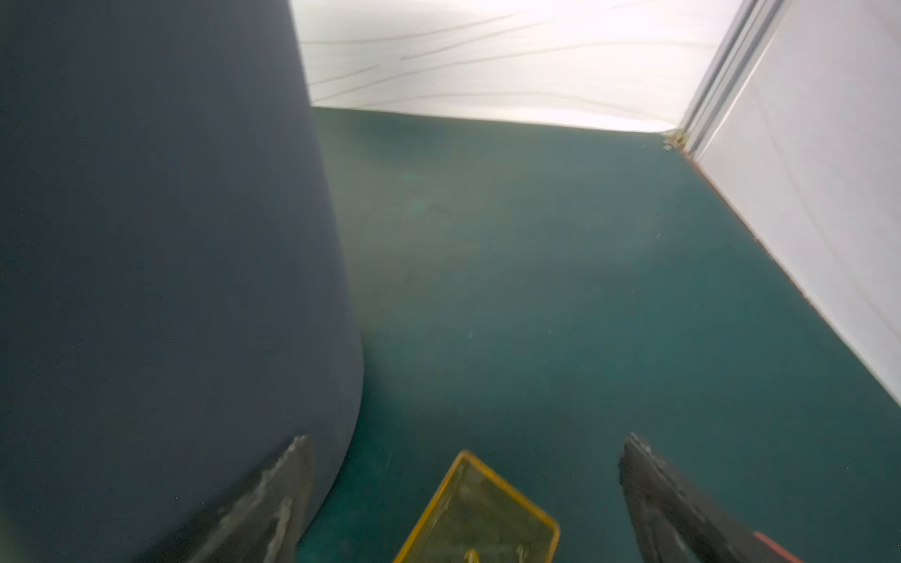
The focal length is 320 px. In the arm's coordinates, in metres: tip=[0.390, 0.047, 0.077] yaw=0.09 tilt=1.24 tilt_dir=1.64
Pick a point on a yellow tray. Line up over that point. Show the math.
Yellow tray: at (475, 512)
Going straight down, the gripper lands at: (456, 496)
Offset right in the image ≈ 0.008 m
Offset up in the image ≈ -0.004 m
Image right, in the arm's axes = (cos(yaw), sin(yaw)) = (cos(0.09), sin(0.09)) = (0.996, 0.090)
Image up, in the arm's axes = (-sin(yaw), cos(yaw)) = (-0.090, 0.996)
Move = offset right × image right + offset up × image up = 0.008 × (0.996, 0.090) + (-0.004) × (-0.090, 0.996) = (0.008, -0.003) m
New position = tip + move = (0.390, 0.047) + (0.008, -0.003) = (0.398, 0.044) m
Length of the move = √(0.008² + (-0.003)²) = 0.009 m
Already lined up (within 0.02 m)? 0.009 < 0.02, so yes
